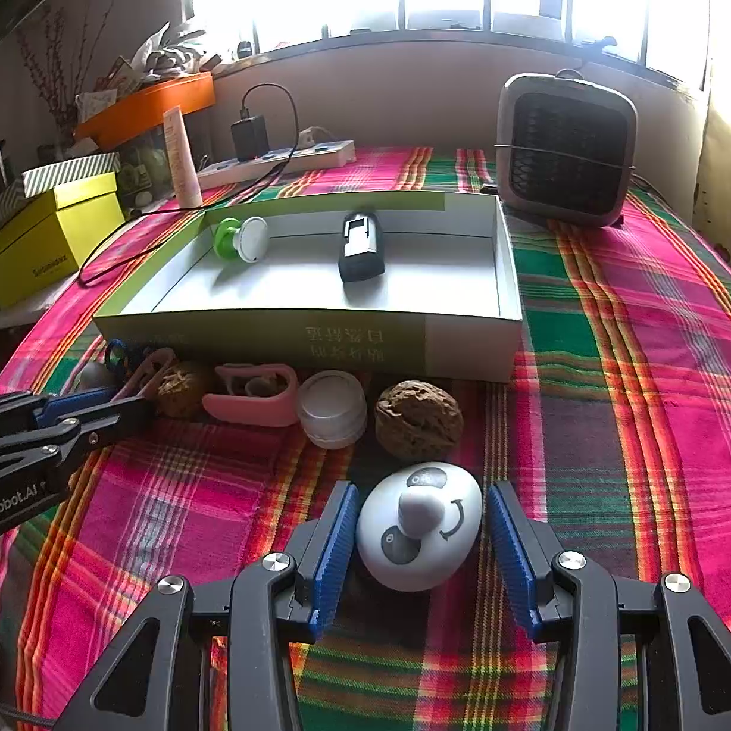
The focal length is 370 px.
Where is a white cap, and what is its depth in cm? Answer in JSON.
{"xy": [331, 399], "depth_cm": 13.6}
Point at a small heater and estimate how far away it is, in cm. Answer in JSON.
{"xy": [565, 130], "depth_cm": 21.4}
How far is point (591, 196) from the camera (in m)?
0.247
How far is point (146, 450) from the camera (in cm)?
14.0
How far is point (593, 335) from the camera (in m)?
0.183
